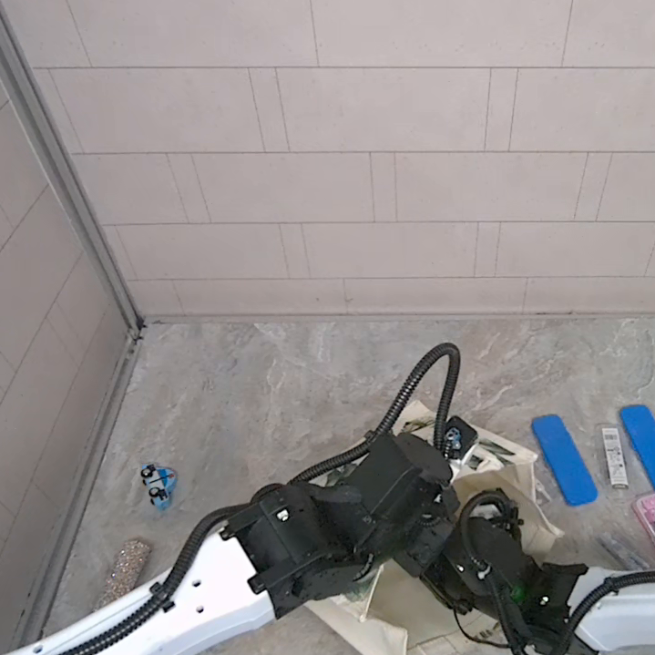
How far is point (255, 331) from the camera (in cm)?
119.3
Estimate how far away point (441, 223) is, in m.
1.107
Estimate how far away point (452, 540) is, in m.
0.612
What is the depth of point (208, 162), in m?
1.008
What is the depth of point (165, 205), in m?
1.062
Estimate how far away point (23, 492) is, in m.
0.927
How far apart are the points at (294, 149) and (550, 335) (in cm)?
53.2
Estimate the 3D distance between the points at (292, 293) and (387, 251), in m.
0.191
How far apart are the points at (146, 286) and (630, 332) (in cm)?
86.6
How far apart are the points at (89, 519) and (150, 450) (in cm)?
12.9
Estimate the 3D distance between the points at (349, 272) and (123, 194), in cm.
37.6
